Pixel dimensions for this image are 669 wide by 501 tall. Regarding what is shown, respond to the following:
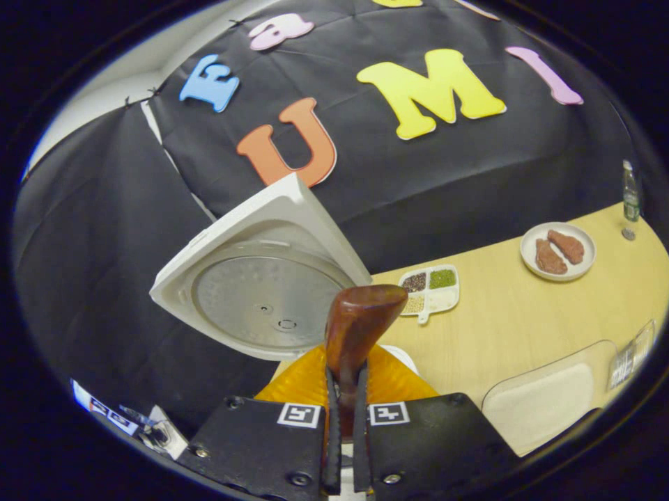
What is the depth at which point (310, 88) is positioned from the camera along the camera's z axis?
19.98 inches

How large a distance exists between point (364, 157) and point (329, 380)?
0.630 meters

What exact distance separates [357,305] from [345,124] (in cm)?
64.4

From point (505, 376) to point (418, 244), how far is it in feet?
1.678

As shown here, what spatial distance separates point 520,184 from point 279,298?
2.303ft

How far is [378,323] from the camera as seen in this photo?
0.082 m

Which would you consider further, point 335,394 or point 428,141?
point 428,141

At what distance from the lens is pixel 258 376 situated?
802mm

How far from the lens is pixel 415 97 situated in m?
0.452

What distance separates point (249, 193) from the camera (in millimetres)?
734

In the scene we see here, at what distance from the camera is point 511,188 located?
47.5cm

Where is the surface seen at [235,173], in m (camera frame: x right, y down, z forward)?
(-0.356, -0.315, 0.706)

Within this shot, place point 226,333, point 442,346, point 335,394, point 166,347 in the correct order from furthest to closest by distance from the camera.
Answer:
point 166,347 > point 442,346 > point 226,333 > point 335,394

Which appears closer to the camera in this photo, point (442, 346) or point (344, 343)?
point (344, 343)

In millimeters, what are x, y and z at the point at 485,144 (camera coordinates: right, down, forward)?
(415, -341, 448)

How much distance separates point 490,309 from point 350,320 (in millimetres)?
431

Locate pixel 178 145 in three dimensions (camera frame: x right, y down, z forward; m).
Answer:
(-0.671, -0.509, 0.672)

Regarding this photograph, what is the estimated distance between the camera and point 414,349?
388 millimetres

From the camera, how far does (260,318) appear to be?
0.213 meters

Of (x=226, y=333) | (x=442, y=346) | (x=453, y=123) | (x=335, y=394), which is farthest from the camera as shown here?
(x=453, y=123)

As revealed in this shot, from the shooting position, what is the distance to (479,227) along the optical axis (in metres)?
0.572

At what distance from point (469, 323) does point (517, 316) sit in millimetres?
105

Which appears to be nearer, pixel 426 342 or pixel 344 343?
pixel 344 343
